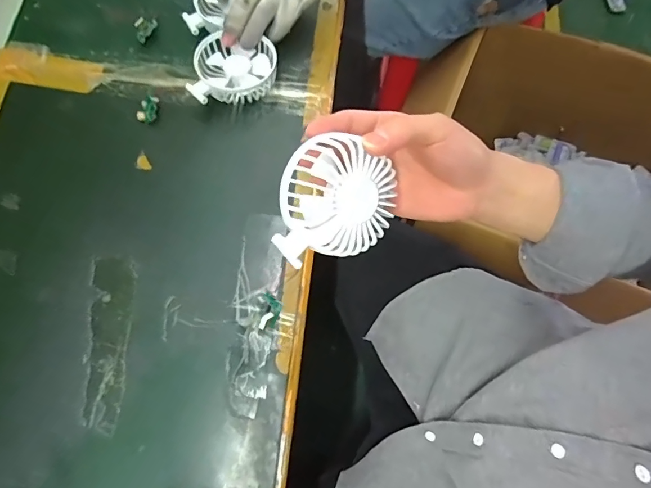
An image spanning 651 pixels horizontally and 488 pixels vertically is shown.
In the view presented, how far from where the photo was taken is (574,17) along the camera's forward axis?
1.386 meters

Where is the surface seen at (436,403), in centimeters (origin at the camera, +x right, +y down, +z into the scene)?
(12.5, 18.0, 47.1)

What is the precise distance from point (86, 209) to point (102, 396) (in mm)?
193

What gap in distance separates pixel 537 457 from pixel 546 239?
0.193 m

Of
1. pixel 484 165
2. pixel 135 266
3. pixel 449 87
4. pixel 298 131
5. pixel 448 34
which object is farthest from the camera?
pixel 449 87

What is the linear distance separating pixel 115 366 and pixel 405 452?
0.325 meters

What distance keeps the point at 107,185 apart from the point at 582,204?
1.502ft

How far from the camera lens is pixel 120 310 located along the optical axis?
16.38 inches

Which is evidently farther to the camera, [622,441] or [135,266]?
[135,266]

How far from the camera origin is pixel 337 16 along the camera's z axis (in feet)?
1.690

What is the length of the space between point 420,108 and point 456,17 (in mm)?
231

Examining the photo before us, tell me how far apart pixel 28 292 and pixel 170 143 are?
0.691 feet

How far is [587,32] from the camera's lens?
1421 millimetres

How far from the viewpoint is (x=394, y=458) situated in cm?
48.3

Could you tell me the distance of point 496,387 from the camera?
0.409 meters

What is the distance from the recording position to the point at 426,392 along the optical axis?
19.16 inches

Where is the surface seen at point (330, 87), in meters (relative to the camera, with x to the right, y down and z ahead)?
(0.006, -0.184, 0.493)

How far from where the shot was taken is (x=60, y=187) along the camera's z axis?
452 mm

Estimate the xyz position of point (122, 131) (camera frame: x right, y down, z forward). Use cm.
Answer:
(-22.8, -12.6, 47.0)

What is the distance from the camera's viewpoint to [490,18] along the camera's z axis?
74.5 centimetres

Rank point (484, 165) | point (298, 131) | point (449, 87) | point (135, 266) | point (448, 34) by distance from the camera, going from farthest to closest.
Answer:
1. point (449, 87)
2. point (448, 34)
3. point (298, 131)
4. point (135, 266)
5. point (484, 165)

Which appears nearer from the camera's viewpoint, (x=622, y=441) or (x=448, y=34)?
(x=622, y=441)

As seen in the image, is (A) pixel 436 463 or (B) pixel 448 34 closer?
(A) pixel 436 463
